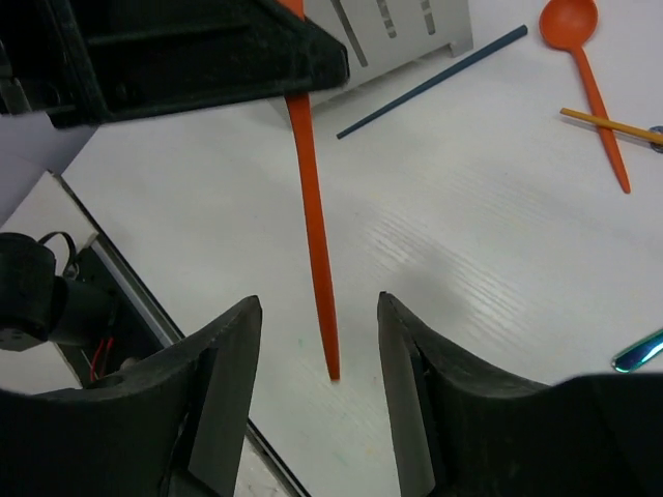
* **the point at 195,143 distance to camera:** 47.9 centimeters
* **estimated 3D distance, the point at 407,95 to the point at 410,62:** 4.0 centimeters
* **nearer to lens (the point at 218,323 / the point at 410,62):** the point at 218,323
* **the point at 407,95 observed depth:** 37.5 centimeters
